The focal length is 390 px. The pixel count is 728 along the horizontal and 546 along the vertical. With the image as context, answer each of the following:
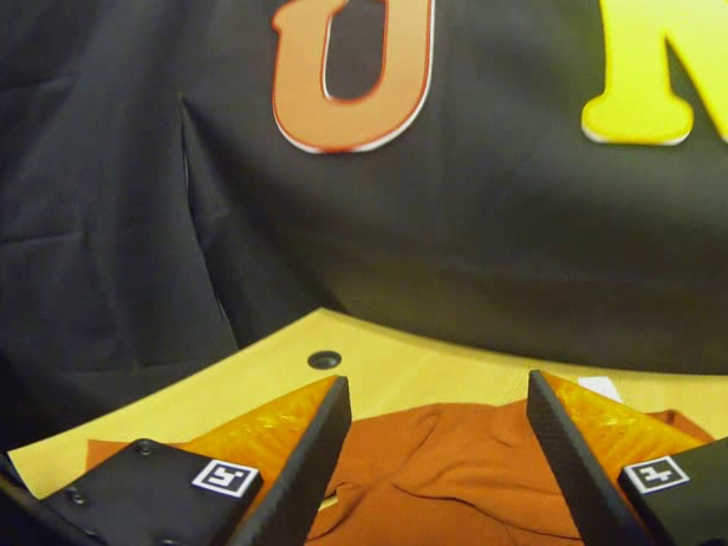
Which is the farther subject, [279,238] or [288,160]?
[279,238]

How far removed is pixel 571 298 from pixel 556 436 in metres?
0.374

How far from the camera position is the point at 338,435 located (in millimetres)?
135

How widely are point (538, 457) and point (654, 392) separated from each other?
0.220m

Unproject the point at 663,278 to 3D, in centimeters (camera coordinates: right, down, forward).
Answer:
(33.7, 1.9, 33.5)

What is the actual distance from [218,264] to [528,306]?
602 mm

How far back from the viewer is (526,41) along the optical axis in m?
0.323

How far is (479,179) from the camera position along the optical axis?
41.9 cm

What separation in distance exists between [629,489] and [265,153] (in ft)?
2.080

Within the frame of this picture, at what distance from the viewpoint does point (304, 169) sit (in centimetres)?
56.0

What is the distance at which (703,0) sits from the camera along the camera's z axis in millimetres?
168

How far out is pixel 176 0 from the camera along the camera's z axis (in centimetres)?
52.3

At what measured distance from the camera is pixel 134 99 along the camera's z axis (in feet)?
2.021

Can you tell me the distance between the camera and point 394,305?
624 millimetres

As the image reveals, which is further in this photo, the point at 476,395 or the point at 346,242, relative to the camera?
the point at 346,242

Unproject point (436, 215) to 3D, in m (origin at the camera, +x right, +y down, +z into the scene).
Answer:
(0.093, -0.083, 0.475)

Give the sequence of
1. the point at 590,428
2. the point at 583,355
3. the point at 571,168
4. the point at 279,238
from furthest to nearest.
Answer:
the point at 279,238
the point at 583,355
the point at 571,168
the point at 590,428

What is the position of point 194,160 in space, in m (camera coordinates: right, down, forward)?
(-0.353, -0.239, 0.682)

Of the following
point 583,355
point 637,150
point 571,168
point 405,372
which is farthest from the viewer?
point 405,372

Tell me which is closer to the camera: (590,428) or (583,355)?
(590,428)

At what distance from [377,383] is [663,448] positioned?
475 millimetres

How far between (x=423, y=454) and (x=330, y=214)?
39.8cm

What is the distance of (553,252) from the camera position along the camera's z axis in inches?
15.87
